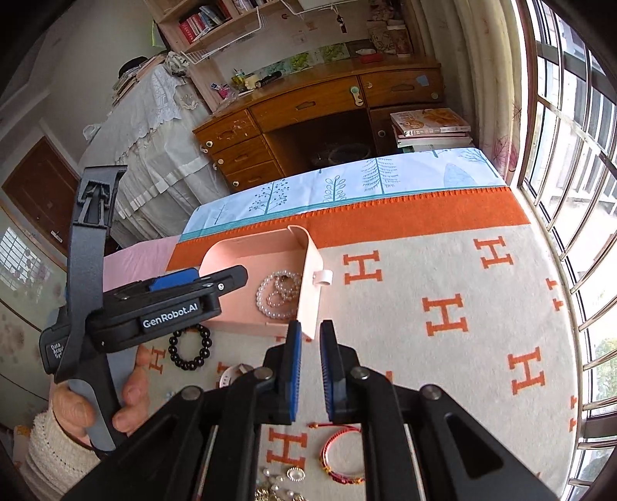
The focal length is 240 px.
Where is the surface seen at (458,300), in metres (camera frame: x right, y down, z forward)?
(0.162, 0.037, 0.218)

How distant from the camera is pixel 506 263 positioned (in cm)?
21.1

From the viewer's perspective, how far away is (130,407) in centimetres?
10.7

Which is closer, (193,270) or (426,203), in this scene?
(193,270)

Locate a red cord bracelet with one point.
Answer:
[341,459]

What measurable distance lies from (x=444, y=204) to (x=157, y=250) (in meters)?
0.91

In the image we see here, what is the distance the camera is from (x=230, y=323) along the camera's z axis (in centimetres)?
25.8

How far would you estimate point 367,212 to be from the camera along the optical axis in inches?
13.01

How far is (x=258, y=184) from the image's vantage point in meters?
1.25

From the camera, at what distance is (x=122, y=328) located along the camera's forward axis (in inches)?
3.55

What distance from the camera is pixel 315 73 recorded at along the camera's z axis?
826 millimetres

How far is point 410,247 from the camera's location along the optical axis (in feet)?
0.90

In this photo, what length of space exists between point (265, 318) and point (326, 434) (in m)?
0.16

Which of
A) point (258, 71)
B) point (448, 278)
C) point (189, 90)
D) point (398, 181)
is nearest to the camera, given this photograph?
point (448, 278)

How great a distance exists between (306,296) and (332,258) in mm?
81

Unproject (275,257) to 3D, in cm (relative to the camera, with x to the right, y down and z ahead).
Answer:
(-5.0, -1.2, 34.4)

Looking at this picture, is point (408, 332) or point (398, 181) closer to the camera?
point (408, 332)

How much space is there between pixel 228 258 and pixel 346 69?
917mm
